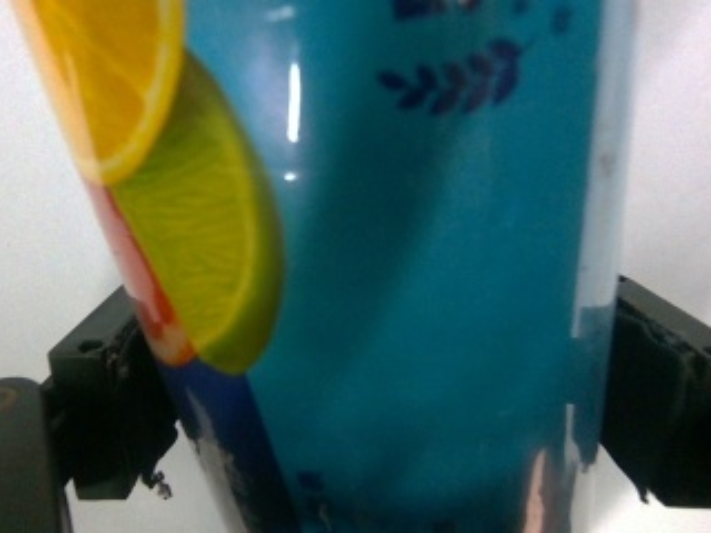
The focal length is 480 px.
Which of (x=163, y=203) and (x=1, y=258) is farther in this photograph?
(x=1, y=258)

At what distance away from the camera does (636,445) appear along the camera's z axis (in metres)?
0.074

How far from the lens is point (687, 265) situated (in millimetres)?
117

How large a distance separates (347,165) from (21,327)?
94mm

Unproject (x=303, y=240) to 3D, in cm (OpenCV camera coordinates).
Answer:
(-0.5, -0.2, 4.4)

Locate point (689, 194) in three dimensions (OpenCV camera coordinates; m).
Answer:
(0.072, -0.016, 0.109)

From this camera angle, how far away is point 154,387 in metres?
0.071

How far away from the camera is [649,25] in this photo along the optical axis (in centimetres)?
9.1

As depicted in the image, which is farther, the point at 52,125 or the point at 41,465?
the point at 52,125

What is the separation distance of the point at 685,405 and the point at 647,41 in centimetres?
6.6

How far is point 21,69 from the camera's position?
0.254 feet

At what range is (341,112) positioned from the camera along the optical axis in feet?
0.131

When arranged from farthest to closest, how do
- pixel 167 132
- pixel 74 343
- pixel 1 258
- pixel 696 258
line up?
1. pixel 696 258
2. pixel 1 258
3. pixel 74 343
4. pixel 167 132

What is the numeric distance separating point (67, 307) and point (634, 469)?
0.107 meters

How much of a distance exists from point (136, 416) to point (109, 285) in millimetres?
40

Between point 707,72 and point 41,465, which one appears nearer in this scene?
point 41,465

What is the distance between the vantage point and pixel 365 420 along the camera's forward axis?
0.164 feet

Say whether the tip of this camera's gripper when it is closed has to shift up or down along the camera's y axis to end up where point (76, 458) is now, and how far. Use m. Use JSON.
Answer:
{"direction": "down", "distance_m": 0.020}

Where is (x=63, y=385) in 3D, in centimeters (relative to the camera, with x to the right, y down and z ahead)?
(-3.8, 1.6, 6.1)

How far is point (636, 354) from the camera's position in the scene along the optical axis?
0.073 m

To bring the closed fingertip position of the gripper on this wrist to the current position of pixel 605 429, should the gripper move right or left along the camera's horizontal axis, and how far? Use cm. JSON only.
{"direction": "right", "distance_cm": 3.9}

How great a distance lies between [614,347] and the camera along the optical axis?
77 mm

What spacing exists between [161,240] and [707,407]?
2.78 inches

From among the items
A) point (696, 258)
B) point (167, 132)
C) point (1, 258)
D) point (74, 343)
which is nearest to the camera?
point (167, 132)

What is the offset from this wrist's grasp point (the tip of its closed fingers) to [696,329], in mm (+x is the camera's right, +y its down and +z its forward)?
(46, 2, -43)

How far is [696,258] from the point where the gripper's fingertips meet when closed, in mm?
78

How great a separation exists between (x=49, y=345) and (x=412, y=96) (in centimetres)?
9.9
